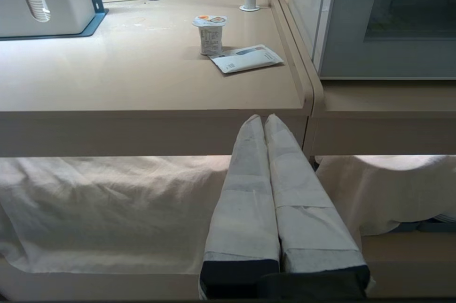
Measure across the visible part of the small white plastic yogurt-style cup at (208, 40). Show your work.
Physical size ≈ 7.4 cm
Endpoints: (208, 54), (210, 15)
Size in the image = √((210 - 208)² + (54 - 15)²) = 39 px
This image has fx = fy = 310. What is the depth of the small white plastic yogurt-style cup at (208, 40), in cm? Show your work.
Distance = focal length × physical size / size in the image = 310 × 7.4 / 39 = 58.8 cm
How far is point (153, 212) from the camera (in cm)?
77.9
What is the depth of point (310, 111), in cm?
47.0
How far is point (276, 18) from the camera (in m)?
0.75
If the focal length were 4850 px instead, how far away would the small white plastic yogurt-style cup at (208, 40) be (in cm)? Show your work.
Distance = focal length × physical size / size in the image = 4850 × 7.4 / 39 = 920.3 cm
